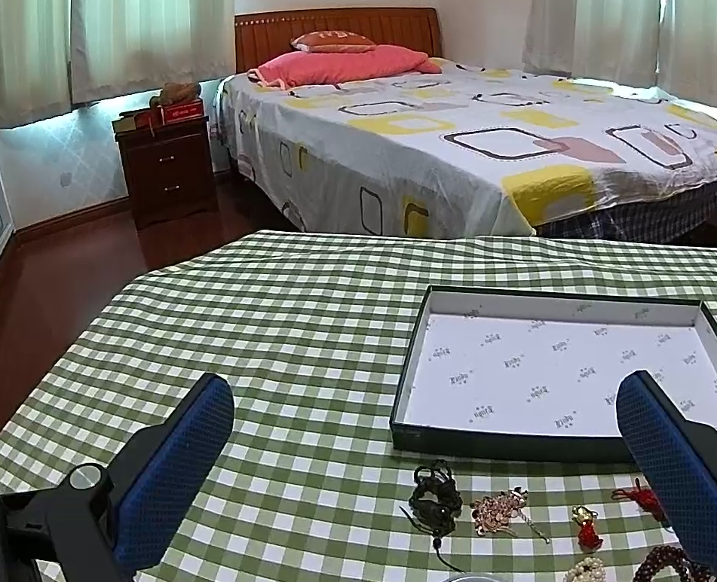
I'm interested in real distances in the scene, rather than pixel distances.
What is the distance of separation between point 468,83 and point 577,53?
0.573m

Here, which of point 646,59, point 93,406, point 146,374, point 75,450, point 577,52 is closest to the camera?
point 75,450

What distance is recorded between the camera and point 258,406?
426 millimetres

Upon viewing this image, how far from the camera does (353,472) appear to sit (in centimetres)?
35.6

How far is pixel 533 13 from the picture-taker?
6.404 feet

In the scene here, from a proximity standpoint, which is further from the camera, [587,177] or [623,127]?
[623,127]

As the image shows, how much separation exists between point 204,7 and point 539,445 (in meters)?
2.491

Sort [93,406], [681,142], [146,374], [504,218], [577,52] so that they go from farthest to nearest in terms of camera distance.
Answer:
[577,52]
[681,142]
[504,218]
[146,374]
[93,406]

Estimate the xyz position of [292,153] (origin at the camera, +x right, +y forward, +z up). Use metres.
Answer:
(-0.216, 1.425, 0.432)

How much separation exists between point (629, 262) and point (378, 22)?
8.295 feet

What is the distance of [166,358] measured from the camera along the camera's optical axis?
0.493 m

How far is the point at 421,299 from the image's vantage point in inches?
22.21

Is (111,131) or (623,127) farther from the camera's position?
(111,131)

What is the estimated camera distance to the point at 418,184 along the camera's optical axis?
881mm

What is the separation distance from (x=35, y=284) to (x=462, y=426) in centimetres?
203.0

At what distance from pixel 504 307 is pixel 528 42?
7.100 feet

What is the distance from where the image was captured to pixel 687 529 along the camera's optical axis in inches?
2.54

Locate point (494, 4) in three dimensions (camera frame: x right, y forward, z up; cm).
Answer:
(75.1, 226.3, 167.3)

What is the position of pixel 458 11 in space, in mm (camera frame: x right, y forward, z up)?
(590, 2537, 1783)

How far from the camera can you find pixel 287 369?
0.471 m

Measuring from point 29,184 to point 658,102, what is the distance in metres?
3.085

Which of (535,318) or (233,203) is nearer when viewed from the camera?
(535,318)

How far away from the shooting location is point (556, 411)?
383 millimetres
